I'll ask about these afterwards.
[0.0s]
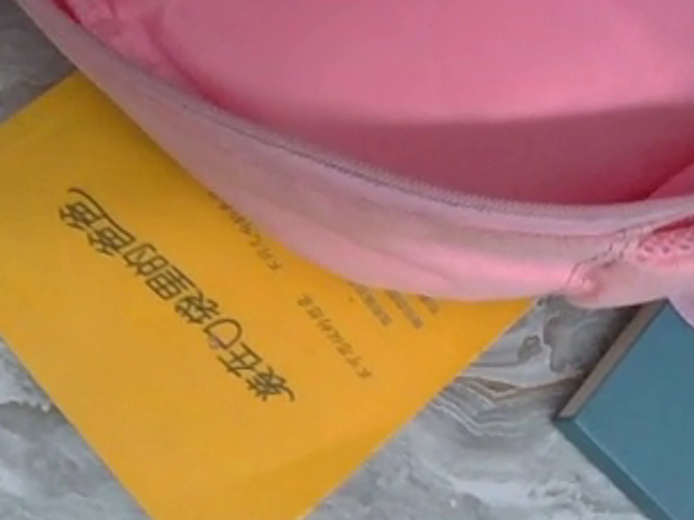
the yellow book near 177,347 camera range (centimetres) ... 25.0
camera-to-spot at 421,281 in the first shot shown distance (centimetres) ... 22.5
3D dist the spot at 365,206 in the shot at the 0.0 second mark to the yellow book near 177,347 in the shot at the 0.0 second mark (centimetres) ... 7.9
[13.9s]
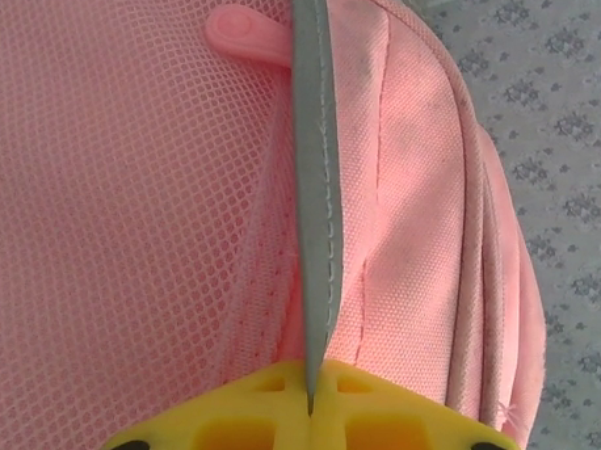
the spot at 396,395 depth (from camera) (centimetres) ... 7.7
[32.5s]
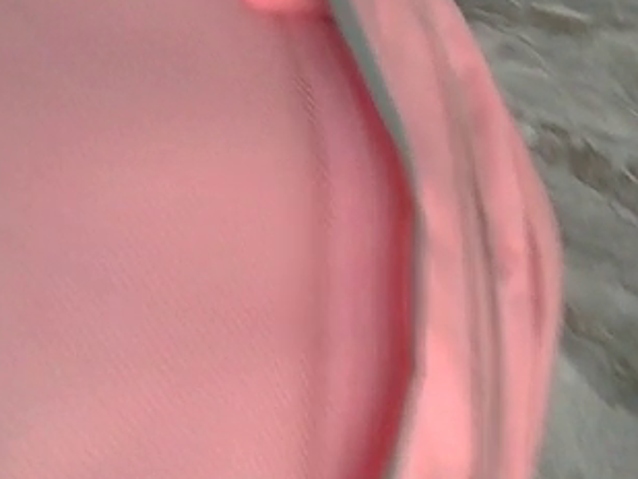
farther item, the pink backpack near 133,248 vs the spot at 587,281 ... spot at 587,281
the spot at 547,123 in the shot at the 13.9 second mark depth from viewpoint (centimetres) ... 73.6
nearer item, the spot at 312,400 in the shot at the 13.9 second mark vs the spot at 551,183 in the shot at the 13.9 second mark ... spot at 312,400 in the shot at the 13.9 second mark
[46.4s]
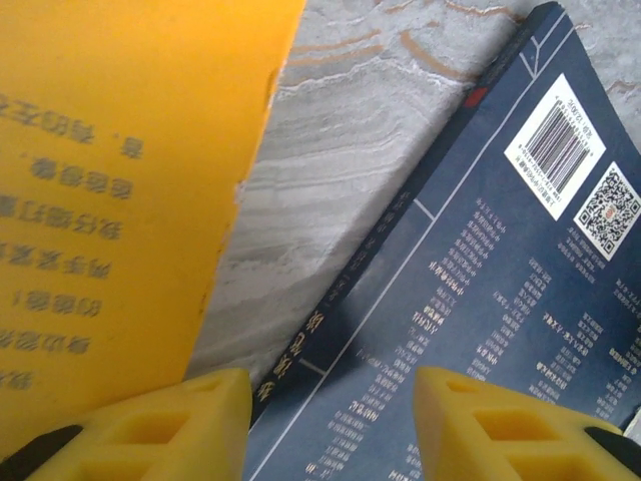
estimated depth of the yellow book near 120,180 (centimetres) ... 6.5
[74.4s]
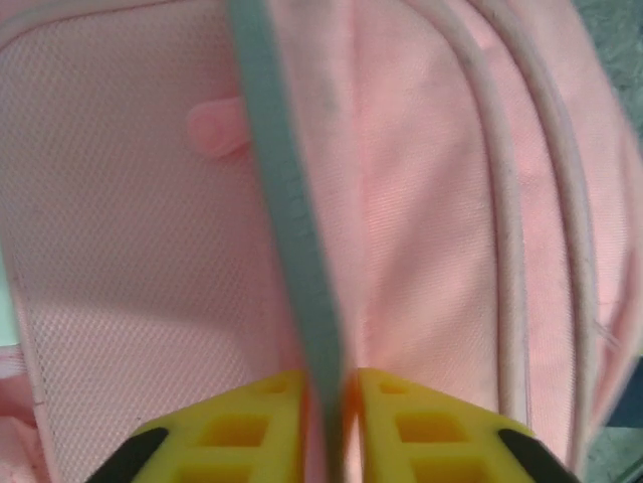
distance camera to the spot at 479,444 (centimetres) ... 6.0
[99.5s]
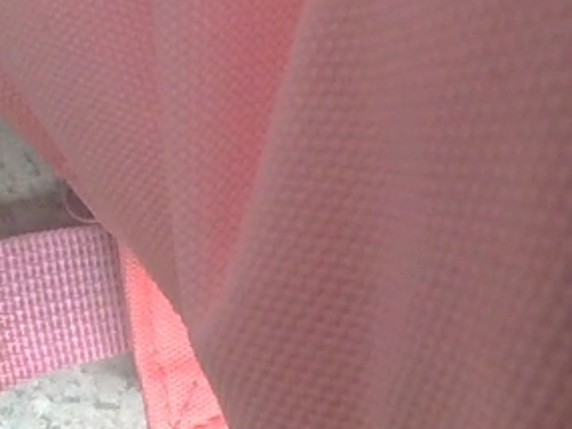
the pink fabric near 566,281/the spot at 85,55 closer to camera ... pink fabric near 566,281
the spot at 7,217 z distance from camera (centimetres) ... 13.9
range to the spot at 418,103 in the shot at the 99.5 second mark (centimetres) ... 5.2
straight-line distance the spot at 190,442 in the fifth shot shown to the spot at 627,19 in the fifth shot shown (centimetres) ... 73.1
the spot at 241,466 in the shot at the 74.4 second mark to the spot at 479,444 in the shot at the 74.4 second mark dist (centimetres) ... 3.6
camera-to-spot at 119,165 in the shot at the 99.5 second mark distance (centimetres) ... 8.6
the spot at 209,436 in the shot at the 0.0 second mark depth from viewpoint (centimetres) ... 24.8
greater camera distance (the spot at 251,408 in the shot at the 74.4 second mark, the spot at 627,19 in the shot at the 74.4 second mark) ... spot at 627,19 in the shot at the 74.4 second mark
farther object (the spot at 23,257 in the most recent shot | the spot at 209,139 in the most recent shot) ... spot at 23,257 in the most recent shot
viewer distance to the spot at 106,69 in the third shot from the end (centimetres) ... 6.1
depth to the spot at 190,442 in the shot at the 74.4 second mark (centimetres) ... 6.1
